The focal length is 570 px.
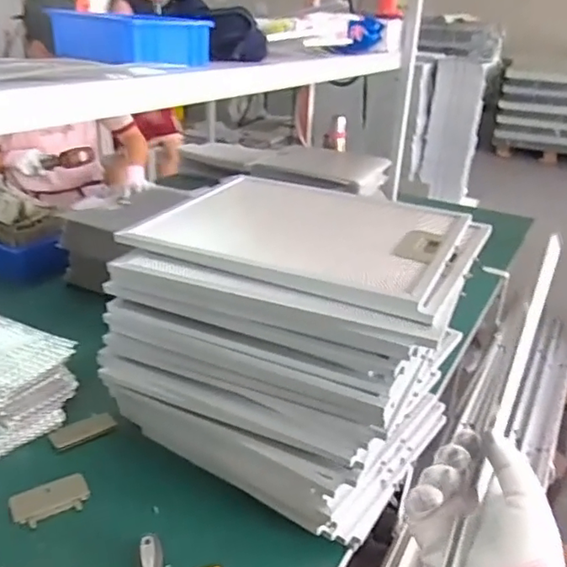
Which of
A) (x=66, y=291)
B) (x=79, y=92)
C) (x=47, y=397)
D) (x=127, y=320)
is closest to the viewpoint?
(x=127, y=320)

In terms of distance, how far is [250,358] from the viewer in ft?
1.99

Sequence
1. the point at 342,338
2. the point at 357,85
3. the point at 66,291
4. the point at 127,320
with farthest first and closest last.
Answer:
the point at 357,85 > the point at 66,291 > the point at 127,320 > the point at 342,338

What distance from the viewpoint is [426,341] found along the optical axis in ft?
1.60

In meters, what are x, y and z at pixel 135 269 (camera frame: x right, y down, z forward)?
(-0.155, -0.015, 0.597)

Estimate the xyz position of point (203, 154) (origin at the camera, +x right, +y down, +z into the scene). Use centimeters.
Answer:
(-25.4, -40.8, 180.1)

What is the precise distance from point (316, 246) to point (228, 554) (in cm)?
36.0

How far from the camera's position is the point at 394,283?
532 millimetres

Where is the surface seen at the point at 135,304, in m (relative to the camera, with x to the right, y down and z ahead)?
(-0.170, 0.024, 0.651)

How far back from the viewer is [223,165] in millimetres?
1786

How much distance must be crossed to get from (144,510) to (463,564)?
426 mm

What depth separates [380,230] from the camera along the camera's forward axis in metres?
0.66

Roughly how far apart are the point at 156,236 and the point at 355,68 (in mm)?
1308

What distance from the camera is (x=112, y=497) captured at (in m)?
0.70

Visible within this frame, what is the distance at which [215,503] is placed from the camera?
70.7cm

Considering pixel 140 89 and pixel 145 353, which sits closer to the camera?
pixel 145 353

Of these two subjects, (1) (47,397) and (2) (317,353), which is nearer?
(2) (317,353)

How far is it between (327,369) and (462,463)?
182 millimetres

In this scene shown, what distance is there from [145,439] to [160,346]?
0.677 feet

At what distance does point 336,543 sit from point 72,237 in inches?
31.34

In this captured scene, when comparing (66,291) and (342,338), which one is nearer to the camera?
(342,338)

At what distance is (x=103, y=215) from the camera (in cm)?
118.6

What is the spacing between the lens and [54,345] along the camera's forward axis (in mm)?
803
